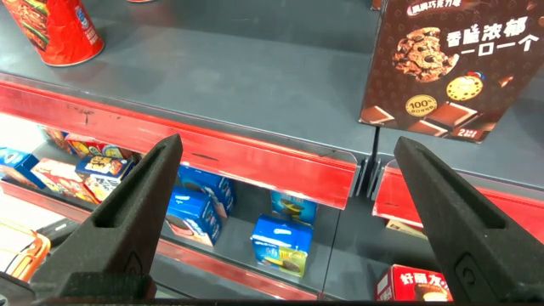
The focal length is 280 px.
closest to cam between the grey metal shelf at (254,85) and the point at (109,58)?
The grey metal shelf at (254,85) is nearer the lens.
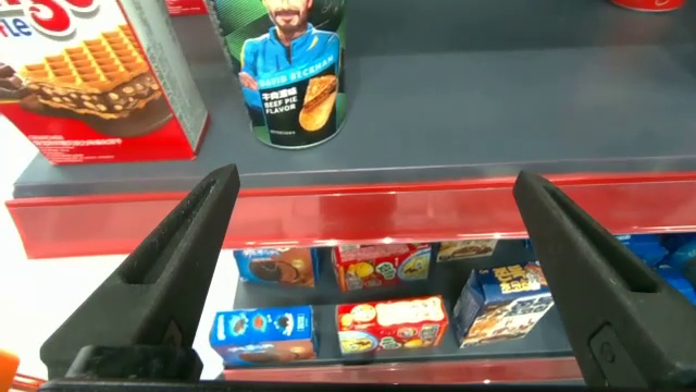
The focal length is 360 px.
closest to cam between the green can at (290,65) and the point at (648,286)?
The point at (648,286) is nearer the lens.
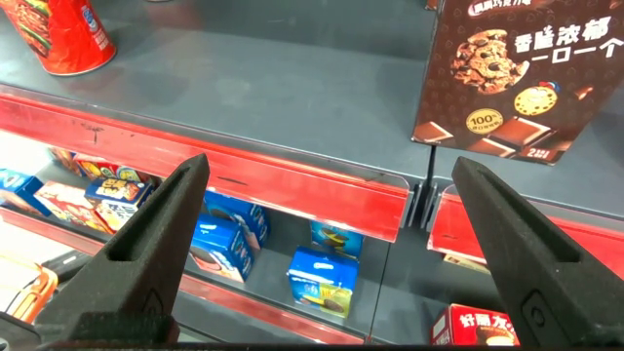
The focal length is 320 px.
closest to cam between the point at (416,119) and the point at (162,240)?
The point at (162,240) is nearer the lens.
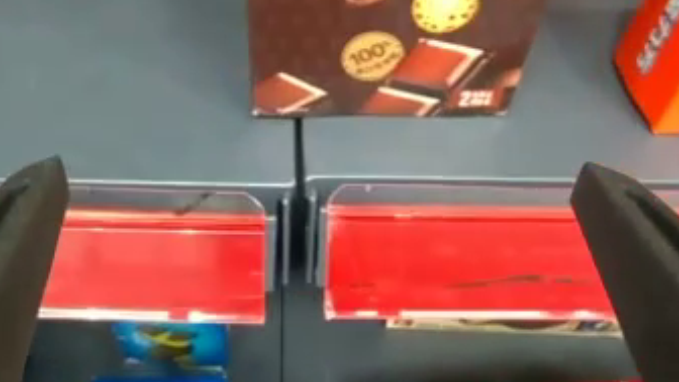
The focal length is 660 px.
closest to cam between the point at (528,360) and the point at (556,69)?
The point at (556,69) is nearer the lens.
